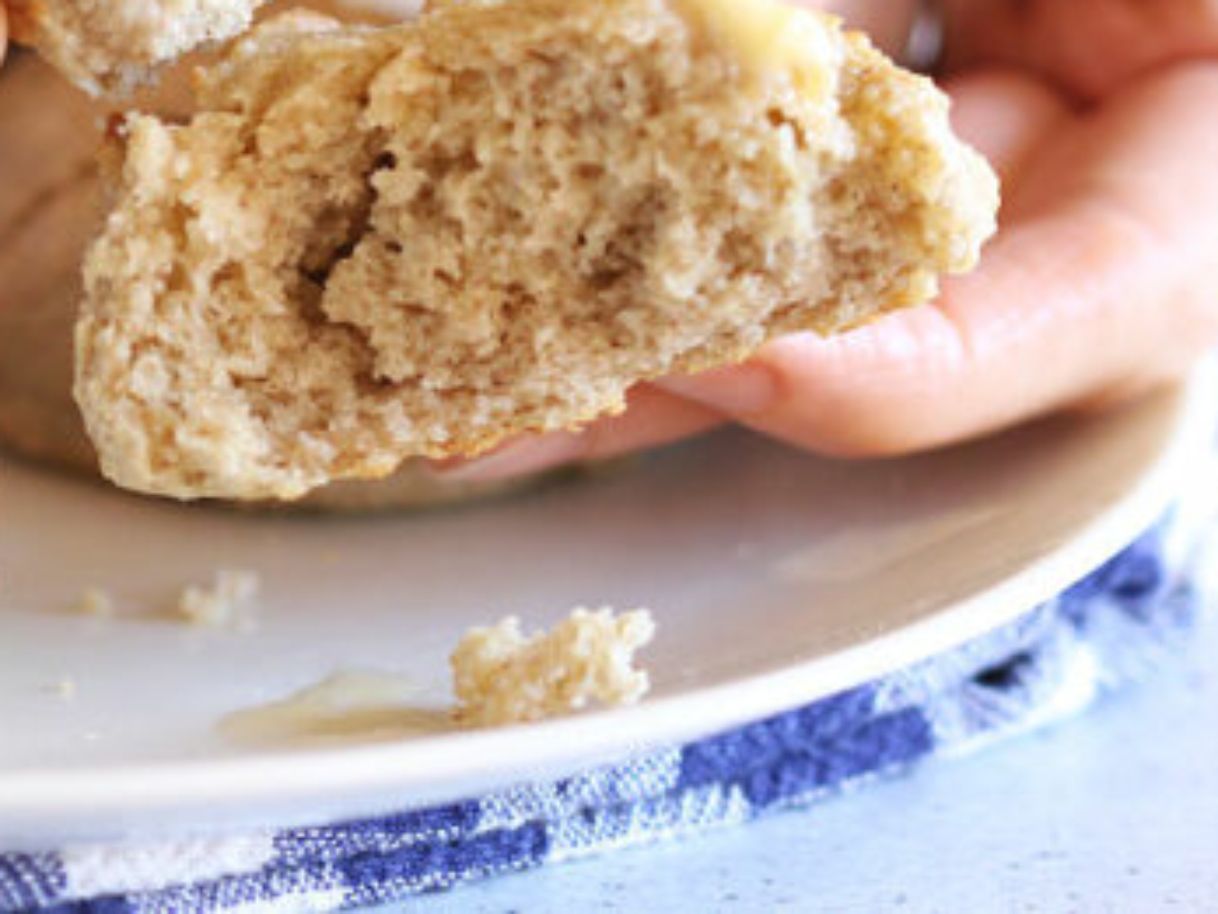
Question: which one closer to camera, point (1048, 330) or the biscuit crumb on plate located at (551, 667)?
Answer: biscuit crumb on plate located at (551, 667)

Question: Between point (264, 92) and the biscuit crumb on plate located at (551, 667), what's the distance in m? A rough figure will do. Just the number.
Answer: 0.05

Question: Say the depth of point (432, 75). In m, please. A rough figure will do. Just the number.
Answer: 0.25

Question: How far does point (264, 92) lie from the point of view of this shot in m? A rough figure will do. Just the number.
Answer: 0.26

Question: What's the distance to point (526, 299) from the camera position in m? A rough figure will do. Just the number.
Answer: 0.26

